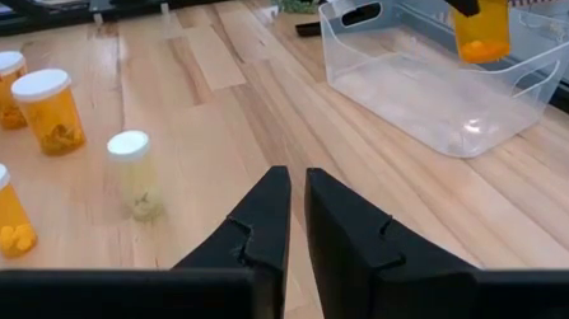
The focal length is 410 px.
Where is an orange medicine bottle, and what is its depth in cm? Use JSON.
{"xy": [483, 18], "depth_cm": 33.1}
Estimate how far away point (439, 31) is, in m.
0.49
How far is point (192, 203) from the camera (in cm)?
31.1
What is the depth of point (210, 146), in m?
0.37
